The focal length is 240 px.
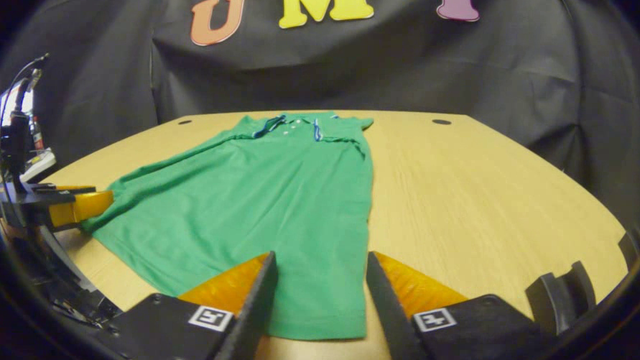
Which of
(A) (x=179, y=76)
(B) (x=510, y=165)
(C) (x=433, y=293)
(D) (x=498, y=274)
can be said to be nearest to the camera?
(C) (x=433, y=293)

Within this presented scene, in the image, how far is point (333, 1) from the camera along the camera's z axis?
0.567m

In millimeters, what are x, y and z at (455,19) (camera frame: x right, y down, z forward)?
(436, -565, 461)

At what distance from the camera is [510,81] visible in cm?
48.2

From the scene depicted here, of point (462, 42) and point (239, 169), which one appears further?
point (462, 42)

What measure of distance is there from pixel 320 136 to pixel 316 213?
26.0 centimetres

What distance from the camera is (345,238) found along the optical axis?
20.7 centimetres

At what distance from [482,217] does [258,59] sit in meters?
0.898

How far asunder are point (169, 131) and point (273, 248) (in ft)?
2.292

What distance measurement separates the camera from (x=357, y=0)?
540mm

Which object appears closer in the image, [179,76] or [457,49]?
[457,49]

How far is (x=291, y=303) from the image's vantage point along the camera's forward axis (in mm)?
143

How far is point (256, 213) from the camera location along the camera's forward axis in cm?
25.4

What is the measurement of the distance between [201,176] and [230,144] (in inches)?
5.57

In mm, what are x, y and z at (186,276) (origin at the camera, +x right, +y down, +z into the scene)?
(-117, 99, 162)

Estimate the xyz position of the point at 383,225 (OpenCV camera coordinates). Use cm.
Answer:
(6.3, 5.2, 21.8)

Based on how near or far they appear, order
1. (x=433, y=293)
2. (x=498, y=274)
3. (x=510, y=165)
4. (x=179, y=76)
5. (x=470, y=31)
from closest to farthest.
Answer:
(x=433, y=293)
(x=498, y=274)
(x=510, y=165)
(x=470, y=31)
(x=179, y=76)

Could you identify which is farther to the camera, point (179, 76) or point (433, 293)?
point (179, 76)

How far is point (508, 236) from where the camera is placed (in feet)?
0.562

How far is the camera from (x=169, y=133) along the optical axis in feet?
2.033

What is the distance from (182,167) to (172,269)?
0.251 metres

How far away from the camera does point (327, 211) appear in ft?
0.815

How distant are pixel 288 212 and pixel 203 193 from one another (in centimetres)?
13.4
